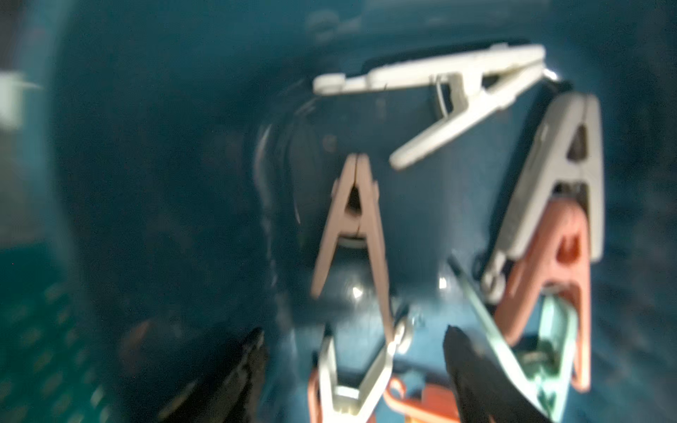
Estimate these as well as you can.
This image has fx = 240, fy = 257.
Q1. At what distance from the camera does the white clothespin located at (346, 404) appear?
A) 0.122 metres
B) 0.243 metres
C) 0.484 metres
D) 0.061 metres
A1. A

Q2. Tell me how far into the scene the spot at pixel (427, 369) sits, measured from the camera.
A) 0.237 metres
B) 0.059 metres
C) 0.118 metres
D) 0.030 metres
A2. C

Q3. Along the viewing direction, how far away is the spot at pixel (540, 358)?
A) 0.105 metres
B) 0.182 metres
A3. A

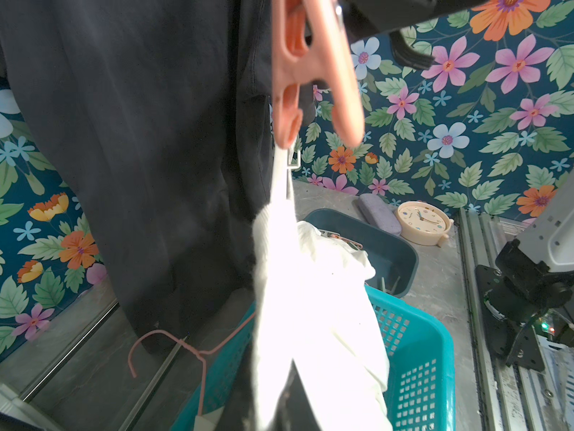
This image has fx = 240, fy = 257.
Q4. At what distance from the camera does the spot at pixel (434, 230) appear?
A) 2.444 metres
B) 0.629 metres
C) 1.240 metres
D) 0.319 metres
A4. B

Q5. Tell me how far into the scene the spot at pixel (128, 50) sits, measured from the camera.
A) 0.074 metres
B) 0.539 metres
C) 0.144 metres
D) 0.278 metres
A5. D

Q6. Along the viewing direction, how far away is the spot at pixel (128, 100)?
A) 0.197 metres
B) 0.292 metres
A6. B

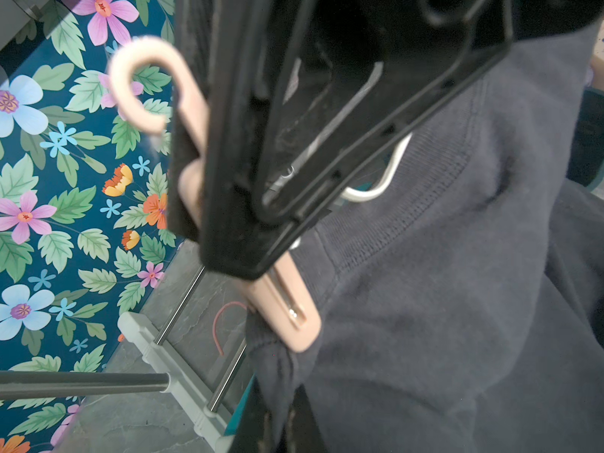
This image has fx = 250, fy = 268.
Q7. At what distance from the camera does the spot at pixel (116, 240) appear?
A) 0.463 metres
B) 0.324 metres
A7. A

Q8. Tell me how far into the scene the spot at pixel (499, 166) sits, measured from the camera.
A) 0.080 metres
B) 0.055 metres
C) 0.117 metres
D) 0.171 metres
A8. C

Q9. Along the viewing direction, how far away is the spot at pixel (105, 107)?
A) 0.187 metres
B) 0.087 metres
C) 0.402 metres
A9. C

